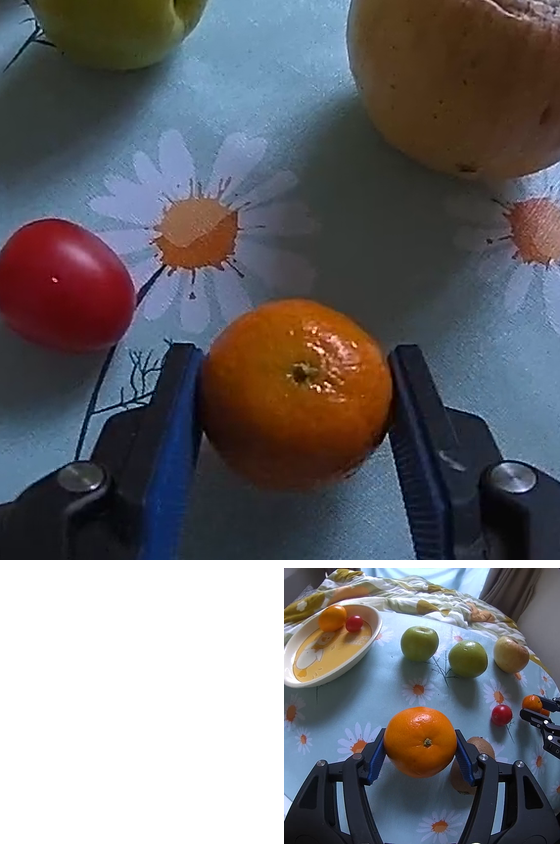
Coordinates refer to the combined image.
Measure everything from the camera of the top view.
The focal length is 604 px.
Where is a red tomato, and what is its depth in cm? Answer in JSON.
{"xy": [60, 284], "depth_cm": 12.4}
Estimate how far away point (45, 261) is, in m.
0.12
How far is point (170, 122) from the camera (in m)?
0.17
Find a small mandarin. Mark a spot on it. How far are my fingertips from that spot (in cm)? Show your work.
Where the fingertips would meet: at (295, 379), depth ≈ 12.9 cm
Small mandarin: at (296, 391), depth ≈ 9.9 cm
Ahead = object depth - fingertip depth = 9.9 - 12.9 = -3.0 cm
Right of the fingertips ≈ 0.0 cm
Down from the fingertips ≈ -0.6 cm
Total distance = √(ahead² + right² + down²) = √((-3.0)² + 0.0² + (-0.6)²) = 3.1 cm
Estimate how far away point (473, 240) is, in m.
0.16
